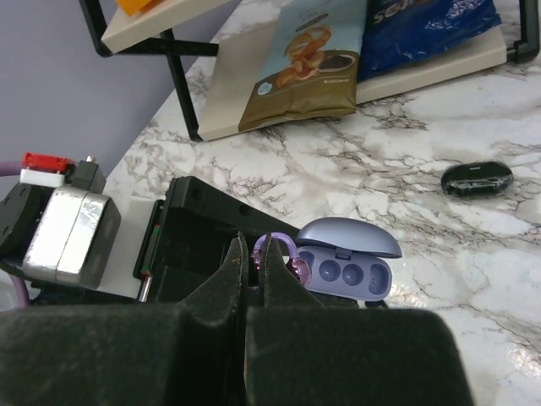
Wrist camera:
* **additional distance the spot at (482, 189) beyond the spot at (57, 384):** 31.4 cm
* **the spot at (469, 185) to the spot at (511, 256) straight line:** 8.0 cm
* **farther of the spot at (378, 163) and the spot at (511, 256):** the spot at (378, 163)
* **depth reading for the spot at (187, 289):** 18.5 cm
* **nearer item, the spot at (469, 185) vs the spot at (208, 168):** the spot at (469, 185)
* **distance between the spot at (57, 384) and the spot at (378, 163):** 43.9 cm
